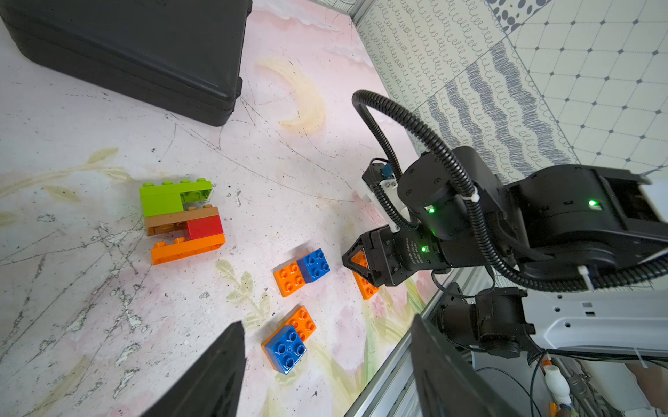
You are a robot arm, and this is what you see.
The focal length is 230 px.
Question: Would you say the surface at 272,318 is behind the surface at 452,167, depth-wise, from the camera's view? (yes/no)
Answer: yes

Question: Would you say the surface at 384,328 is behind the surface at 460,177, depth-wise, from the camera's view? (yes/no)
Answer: yes

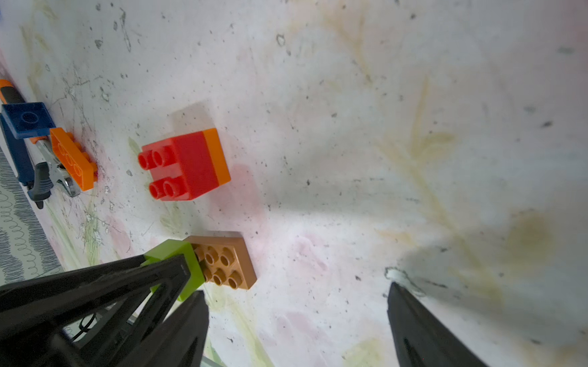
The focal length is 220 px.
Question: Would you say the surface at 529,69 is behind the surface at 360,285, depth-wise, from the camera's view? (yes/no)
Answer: no

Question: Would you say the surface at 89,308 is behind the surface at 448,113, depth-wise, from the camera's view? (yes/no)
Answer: yes

